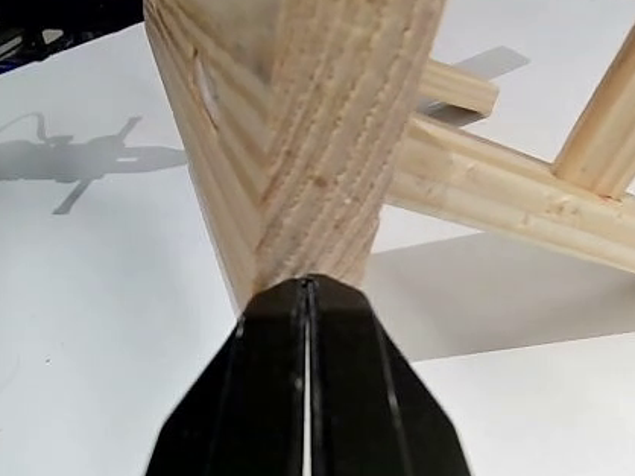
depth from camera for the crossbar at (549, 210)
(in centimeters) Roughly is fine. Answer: About 15 centimeters.
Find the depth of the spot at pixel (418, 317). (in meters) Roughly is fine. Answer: About 0.23 meters.
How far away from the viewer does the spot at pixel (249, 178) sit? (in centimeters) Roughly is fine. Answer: About 10 centimeters.
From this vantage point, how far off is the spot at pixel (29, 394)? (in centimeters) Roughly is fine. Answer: About 23 centimeters.
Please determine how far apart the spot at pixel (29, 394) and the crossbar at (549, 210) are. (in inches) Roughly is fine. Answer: About 10 inches.
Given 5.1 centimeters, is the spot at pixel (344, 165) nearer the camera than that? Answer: No.
